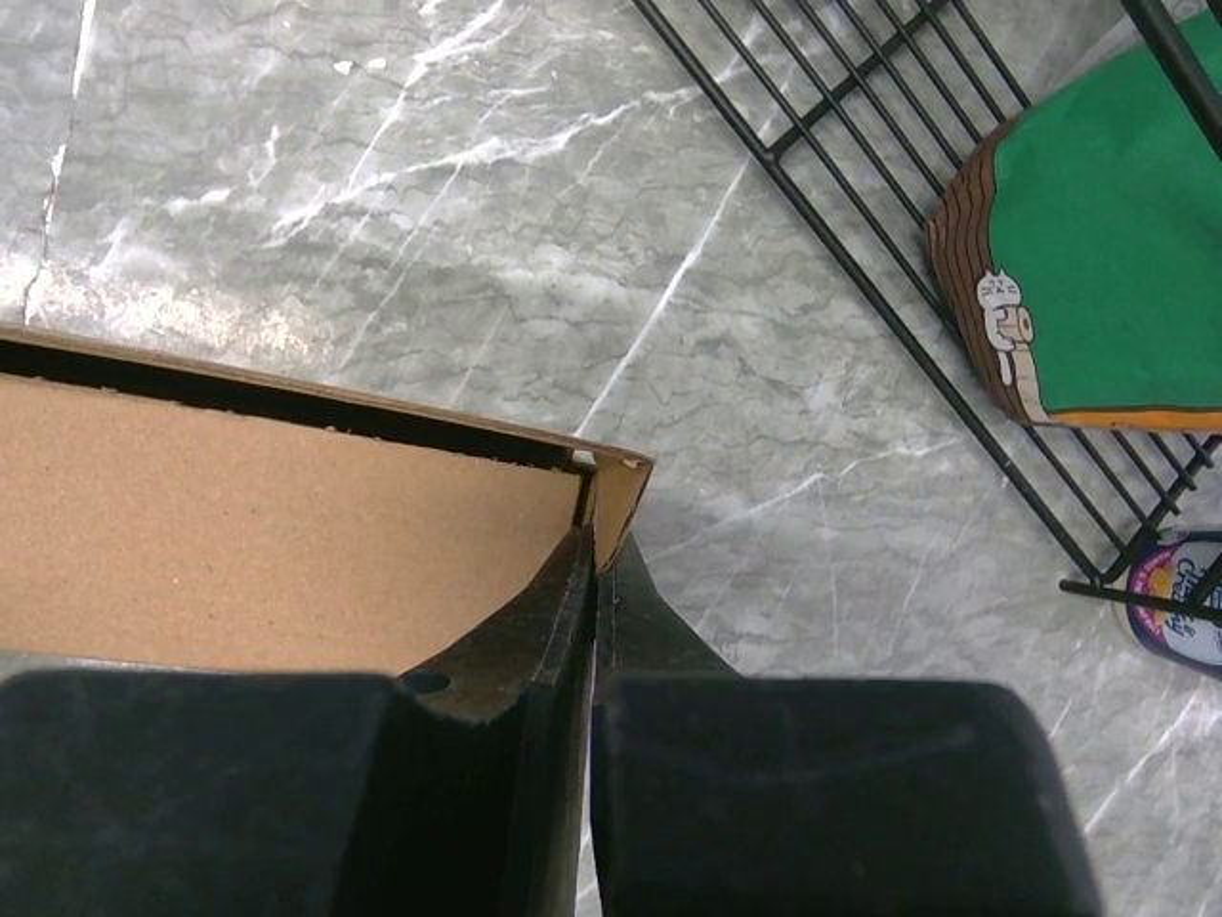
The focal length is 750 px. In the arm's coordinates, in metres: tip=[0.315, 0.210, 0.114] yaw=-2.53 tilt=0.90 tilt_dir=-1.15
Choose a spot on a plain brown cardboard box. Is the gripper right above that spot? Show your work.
Plain brown cardboard box: pixel (197, 520)
Going straight down, the gripper lands at: (539, 511)
Offset right in the picture: about -0.074 m
Offset up in the picture: about 0.006 m
Picture right, in the arm's axes = (cos(yaw), sin(yaw)) = (cos(-2.53), sin(-2.53)) = (-0.819, -0.574)
Picture up, in the arm's axes = (-sin(yaw), cos(yaw)) = (0.574, -0.819)
Move = offset right * picture right + offset up * picture up = -0.074 * (-0.819, -0.574) + 0.006 * (0.574, -0.819) = (0.064, 0.038) m
Target = tip + move = (0.315, 0.210) + (0.064, 0.038) = (0.379, 0.248) m
Distance to move = sqrt(0.064^2 + 0.038^2) = 0.074 m
Lined up (within 0.02 m)? 0.074 >= 0.02, so no
